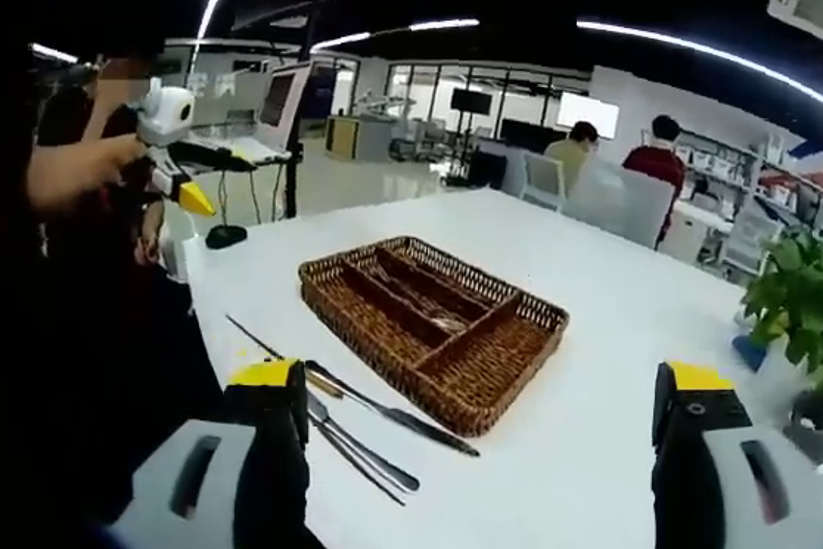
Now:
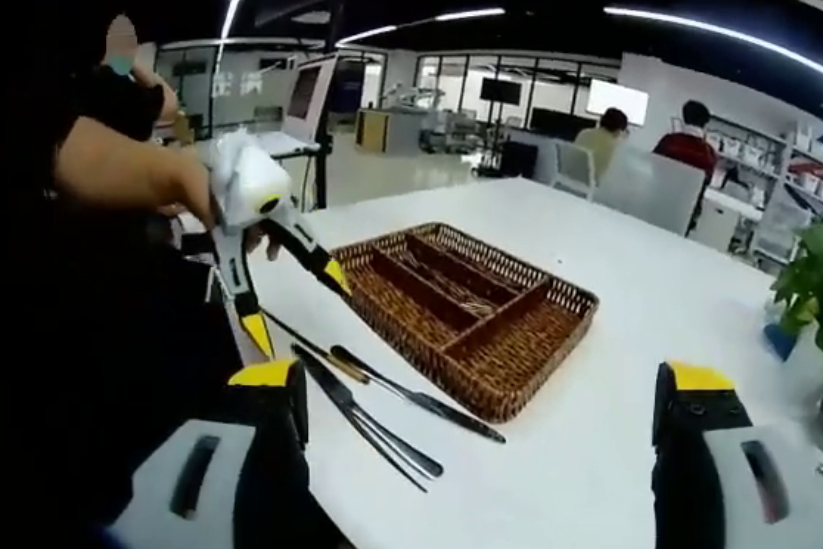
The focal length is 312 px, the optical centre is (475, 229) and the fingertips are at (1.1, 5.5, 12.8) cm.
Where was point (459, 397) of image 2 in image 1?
[433, 413]
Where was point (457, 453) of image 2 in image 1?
[433, 468]
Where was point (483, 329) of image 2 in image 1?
[454, 345]
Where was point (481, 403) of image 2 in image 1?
[455, 419]
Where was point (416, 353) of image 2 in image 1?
[388, 369]
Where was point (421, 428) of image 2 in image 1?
[396, 444]
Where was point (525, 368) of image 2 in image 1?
[497, 383]
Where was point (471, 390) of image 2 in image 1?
[444, 406]
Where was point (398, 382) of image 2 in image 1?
[372, 398]
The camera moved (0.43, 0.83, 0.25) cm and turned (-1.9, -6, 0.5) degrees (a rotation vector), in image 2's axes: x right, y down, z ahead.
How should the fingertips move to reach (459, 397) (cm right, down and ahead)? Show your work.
In image 1: (433, 413)
Lens distortion: too large to triangulate
Depth by eye ≈ 29.8 cm
Right of the camera ≈ -1.8 cm
Down from the camera ≈ 18.0 cm
Offset = (right, down, depth) − fingertips = (-1.8, 18.0, 29.8) − (1.1, 5.5, 12.8) = (-2.9, 12.5, 17.0) cm
Between the fingers? no
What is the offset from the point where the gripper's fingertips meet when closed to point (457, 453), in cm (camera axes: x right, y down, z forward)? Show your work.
In image 1: (433, 468)
Lens distortion: too large to triangulate
Depth by eye ≈ 24.2 cm
Right of the camera ≈ -1.7 cm
Down from the camera ≈ 21.5 cm
Offset = (right, down, depth) − fingertips = (-1.7, 21.5, 24.2) − (1.1, 5.5, 12.8) = (-2.8, 16.0, 11.4) cm
Between the fingers? no
